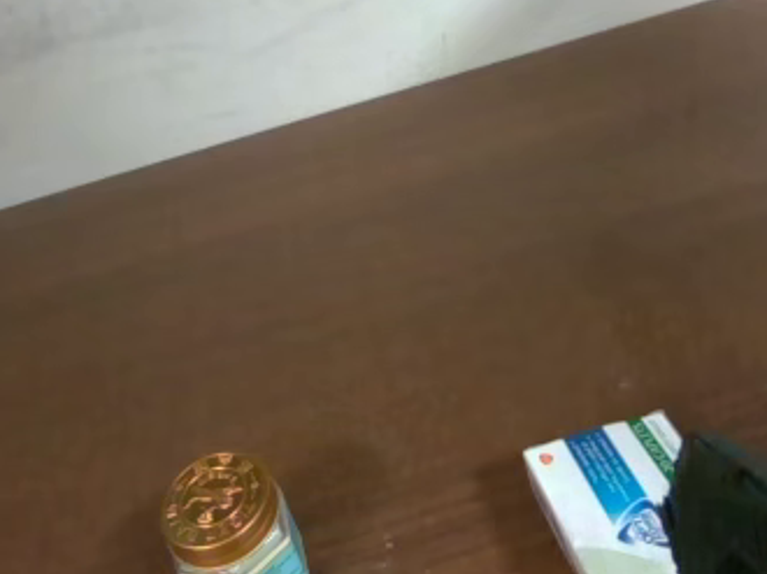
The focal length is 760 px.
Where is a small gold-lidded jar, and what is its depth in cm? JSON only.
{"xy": [233, 542], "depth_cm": 23.5}
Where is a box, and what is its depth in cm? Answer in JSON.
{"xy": [600, 472], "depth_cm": 24.5}
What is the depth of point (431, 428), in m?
0.32
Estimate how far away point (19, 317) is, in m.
0.48
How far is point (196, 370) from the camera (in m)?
0.39
